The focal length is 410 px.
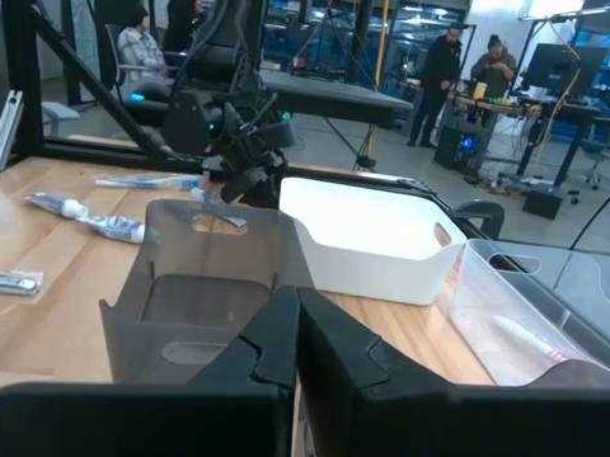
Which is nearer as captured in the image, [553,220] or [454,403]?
[454,403]

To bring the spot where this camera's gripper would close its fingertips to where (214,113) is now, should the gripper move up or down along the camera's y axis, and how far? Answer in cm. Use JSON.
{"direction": "up", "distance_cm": 16.0}

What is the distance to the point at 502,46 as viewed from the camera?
4026mm

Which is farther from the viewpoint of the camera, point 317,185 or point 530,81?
point 530,81

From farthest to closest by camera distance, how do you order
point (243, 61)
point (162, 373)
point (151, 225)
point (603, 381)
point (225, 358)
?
point (243, 61)
point (151, 225)
point (603, 381)
point (162, 373)
point (225, 358)

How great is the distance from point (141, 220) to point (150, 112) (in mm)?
540

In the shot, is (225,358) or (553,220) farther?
(553,220)

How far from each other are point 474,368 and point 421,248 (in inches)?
7.14

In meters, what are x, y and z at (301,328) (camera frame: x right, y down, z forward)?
(-0.001, 0.021, 0.086)

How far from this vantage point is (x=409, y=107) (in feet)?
3.646

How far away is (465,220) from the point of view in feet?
2.323

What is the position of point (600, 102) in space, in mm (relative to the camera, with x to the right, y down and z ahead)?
(2815, -1212, 4226)

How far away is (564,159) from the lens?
170.26 inches

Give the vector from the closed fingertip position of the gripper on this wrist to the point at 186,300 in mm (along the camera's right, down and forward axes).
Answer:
(-114, 50, 278)

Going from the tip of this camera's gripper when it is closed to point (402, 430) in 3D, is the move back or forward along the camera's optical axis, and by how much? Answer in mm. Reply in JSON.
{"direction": "back", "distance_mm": 64}

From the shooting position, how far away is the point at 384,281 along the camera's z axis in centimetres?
44.1

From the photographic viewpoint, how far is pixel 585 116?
4.089 m

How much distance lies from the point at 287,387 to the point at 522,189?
190.79 inches

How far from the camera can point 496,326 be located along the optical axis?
1.326 feet

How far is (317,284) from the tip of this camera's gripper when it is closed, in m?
0.335

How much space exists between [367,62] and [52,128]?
102.2cm

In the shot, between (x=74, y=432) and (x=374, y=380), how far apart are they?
0.136 feet

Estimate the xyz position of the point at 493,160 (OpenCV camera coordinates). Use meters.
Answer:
(1.898, -0.689, 4.374)

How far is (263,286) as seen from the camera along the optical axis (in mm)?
430

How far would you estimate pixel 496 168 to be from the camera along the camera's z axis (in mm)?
4426

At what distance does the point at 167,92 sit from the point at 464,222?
29.48 inches

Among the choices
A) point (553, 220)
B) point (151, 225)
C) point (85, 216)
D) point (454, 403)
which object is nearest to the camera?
point (454, 403)
